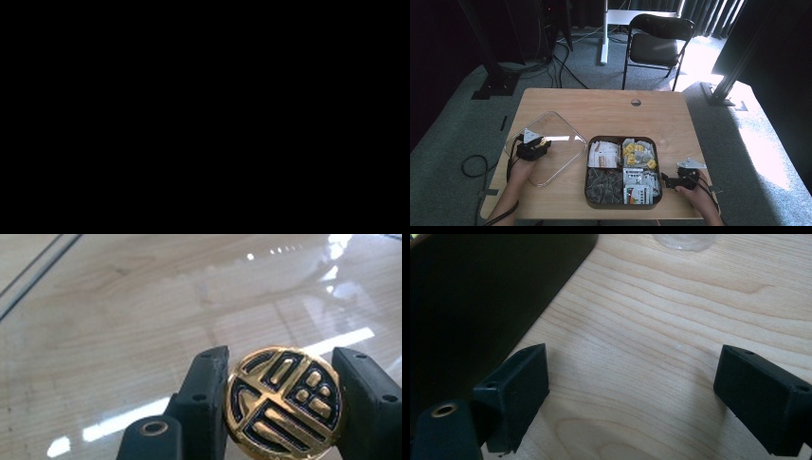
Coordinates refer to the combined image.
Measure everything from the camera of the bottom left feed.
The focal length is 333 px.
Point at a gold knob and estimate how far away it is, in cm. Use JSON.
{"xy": [282, 407], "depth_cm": 9.1}
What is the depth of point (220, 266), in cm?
20.5
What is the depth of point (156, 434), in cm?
6.9
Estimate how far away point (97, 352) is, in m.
0.167
